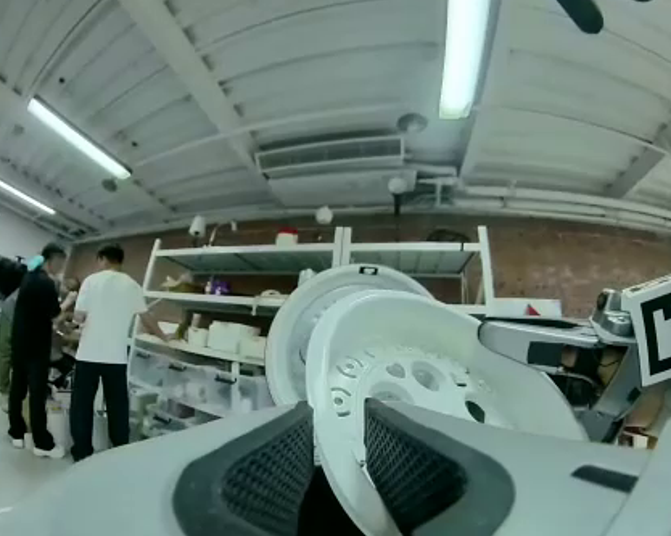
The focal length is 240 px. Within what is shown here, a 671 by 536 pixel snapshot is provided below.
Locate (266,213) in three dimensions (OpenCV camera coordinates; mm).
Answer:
(-763, -612, 2619)

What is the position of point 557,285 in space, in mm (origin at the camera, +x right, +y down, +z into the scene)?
(2130, 142, 1866)

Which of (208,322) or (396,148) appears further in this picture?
(208,322)

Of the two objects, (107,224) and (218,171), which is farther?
(107,224)

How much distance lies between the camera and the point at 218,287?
6.783ft

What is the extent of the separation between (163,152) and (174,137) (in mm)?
308

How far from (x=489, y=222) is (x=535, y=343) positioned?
256.3 cm

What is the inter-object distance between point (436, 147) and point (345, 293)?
2.17m

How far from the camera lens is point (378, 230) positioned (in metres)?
2.43

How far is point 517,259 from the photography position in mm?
2040

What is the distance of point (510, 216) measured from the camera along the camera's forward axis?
86.39 inches

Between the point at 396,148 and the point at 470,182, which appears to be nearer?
the point at 396,148

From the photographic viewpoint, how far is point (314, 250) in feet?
5.72

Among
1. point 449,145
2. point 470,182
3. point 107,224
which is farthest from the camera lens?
point 107,224

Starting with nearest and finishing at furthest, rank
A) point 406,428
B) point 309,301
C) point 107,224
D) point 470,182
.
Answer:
1. point 406,428
2. point 309,301
3. point 470,182
4. point 107,224

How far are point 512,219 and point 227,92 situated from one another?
2.84 m

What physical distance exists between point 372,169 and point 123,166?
2.32 meters

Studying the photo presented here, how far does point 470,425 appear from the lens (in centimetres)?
7.2

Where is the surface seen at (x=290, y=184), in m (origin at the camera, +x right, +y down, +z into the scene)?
(-0.413, -0.777, 2.179)

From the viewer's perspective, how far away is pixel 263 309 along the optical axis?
179.2 cm

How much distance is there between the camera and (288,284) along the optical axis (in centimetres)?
235.3

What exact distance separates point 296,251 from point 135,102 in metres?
1.97

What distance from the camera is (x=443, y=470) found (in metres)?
0.06
